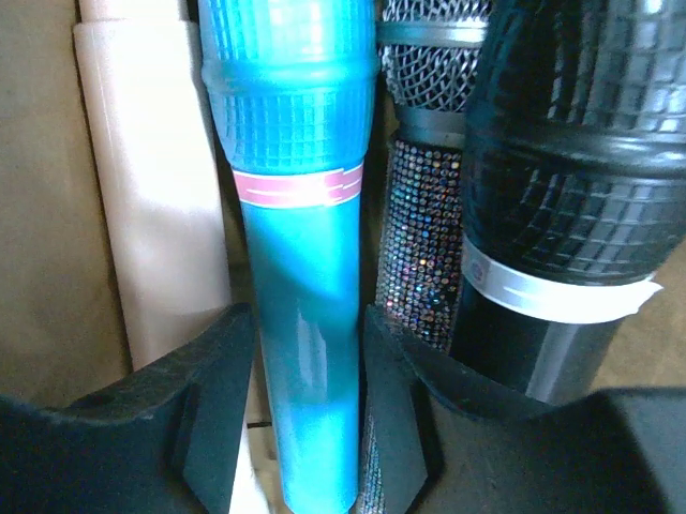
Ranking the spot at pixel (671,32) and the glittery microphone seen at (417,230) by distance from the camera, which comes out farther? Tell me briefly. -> the glittery microphone seen at (417,230)
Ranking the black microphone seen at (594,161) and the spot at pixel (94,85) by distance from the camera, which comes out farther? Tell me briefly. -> the spot at pixel (94,85)
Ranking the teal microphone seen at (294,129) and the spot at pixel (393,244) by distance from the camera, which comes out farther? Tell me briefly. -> the spot at pixel (393,244)
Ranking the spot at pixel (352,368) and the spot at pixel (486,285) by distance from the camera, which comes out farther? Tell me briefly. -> the spot at pixel (352,368)
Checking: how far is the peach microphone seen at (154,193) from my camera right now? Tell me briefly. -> Maybe 11.2 centimetres.
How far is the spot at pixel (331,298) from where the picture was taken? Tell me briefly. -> Somewhere near 12.5 centimetres.
